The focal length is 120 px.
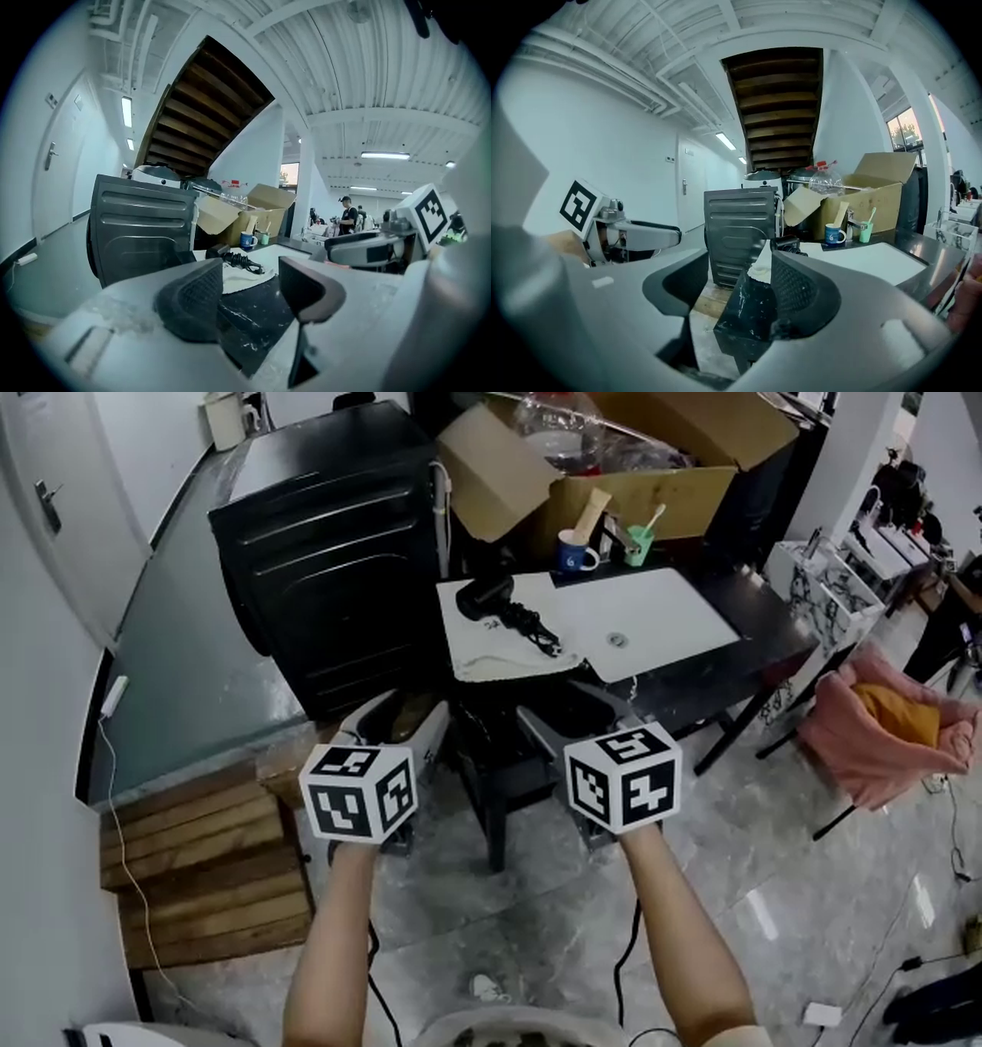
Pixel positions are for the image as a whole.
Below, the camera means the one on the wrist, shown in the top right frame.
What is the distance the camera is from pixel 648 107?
1279mm

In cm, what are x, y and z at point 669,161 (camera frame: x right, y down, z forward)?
(-127.8, -61.0, 191.6)

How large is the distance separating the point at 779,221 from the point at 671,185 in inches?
78.32

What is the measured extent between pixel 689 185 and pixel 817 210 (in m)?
2.436

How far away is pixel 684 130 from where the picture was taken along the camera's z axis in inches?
89.50

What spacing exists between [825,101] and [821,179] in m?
1.563

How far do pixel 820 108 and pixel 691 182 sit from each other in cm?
278.4

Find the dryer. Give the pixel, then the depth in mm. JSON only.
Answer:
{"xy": [787, 245], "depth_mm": 412}

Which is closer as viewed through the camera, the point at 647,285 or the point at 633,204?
the point at 647,285

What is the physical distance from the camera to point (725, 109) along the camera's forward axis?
79.88 inches

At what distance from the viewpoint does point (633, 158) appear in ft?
4.129

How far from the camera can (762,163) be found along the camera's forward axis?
250.8 centimetres

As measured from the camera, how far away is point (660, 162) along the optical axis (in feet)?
5.682

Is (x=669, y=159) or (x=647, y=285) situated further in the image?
(x=669, y=159)

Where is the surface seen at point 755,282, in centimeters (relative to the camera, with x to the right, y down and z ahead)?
(5.0, 26.2, 29.2)

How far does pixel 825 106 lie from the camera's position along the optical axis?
1.220 meters

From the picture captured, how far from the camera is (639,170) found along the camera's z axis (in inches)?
53.13

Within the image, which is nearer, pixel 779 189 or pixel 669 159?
pixel 779 189
